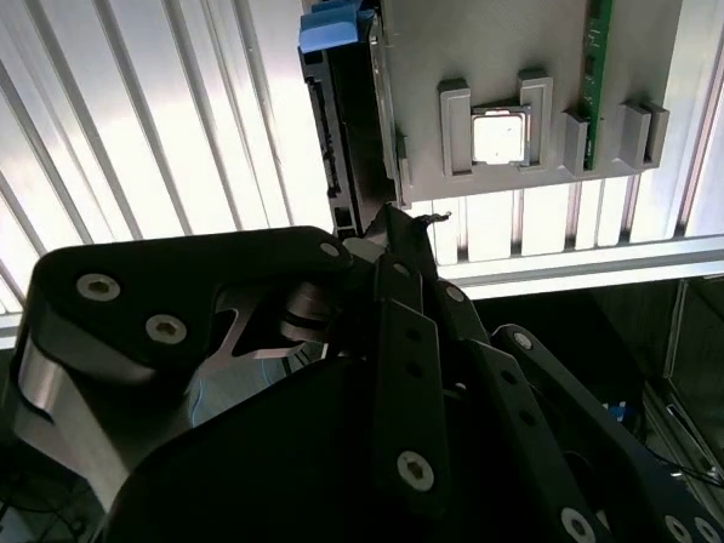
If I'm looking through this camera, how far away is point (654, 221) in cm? 34.2 cm
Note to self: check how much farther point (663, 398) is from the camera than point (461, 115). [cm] 87.7 cm
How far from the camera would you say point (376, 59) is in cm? 15.1 cm
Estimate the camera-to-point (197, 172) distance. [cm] 32.8 cm
